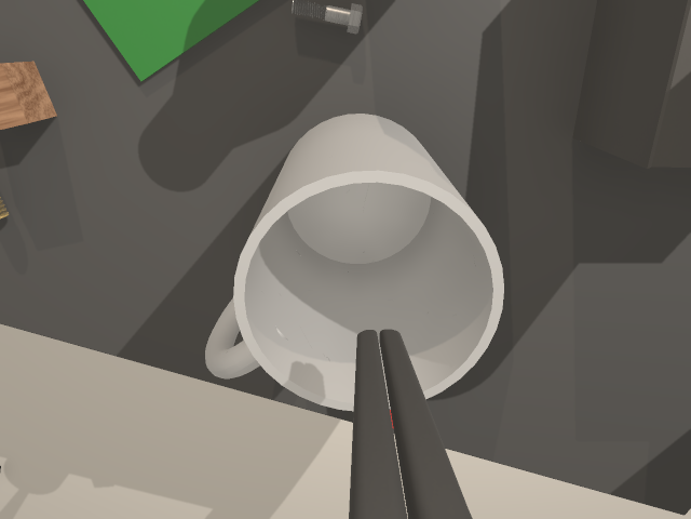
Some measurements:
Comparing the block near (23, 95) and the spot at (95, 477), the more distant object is the spot at (95, 477).
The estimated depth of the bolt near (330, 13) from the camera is 20.3 cm.
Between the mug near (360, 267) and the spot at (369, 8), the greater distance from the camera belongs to the mug near (360, 267).
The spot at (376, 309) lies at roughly 20.6 cm from the camera.
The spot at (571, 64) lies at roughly 21.8 cm from the camera.
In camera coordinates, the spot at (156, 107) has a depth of 22.4 cm.
